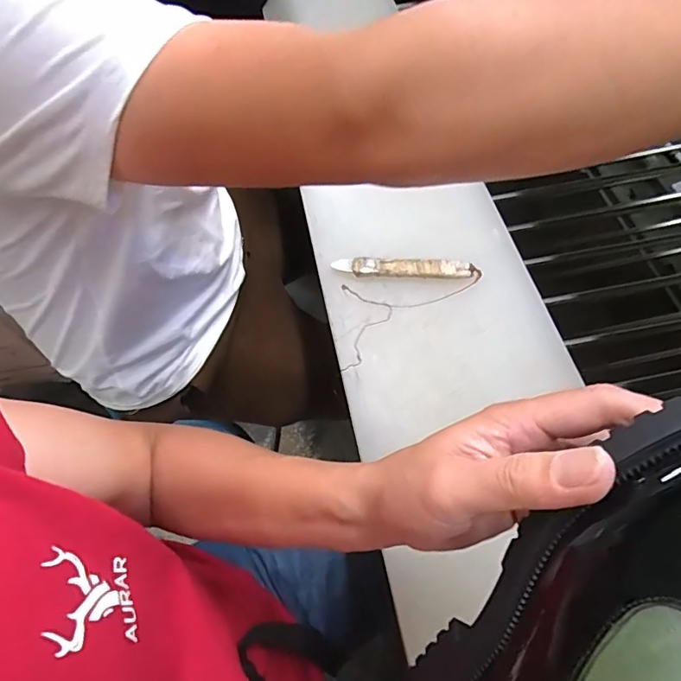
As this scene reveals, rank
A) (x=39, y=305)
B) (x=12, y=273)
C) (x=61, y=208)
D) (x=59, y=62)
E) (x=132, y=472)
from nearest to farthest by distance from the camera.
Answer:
(x=59, y=62) → (x=132, y=472) → (x=61, y=208) → (x=12, y=273) → (x=39, y=305)

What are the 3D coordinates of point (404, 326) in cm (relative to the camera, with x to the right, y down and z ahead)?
(7.2, -1.6, 55.5)

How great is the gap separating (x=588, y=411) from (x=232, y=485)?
0.773 ft

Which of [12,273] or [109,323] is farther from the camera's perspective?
[109,323]

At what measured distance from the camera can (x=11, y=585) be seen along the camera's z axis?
22.6 centimetres

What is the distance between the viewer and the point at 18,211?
0.430 meters

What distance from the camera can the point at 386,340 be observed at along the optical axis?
547 millimetres

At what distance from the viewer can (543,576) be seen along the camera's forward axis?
0.199m

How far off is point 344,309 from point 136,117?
12.73 inches

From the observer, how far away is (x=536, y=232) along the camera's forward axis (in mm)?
688

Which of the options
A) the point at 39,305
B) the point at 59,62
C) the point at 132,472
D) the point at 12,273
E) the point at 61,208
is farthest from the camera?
the point at 39,305

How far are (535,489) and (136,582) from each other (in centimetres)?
24.8

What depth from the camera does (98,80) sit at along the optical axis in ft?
0.936

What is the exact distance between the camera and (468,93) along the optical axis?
0.736 feet

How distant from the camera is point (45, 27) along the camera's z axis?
27.8 cm

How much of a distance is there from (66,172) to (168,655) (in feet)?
1.072

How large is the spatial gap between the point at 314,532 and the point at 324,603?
29.1cm

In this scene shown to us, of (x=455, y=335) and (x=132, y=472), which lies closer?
(x=132, y=472)

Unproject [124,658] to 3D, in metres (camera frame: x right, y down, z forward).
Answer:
(-0.117, 0.173, 0.266)

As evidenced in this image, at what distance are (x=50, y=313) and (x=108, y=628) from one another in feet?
1.352

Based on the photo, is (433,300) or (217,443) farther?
(433,300)

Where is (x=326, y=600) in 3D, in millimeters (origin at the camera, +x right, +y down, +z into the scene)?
(-16, 288, 544)

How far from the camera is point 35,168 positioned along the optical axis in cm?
34.9
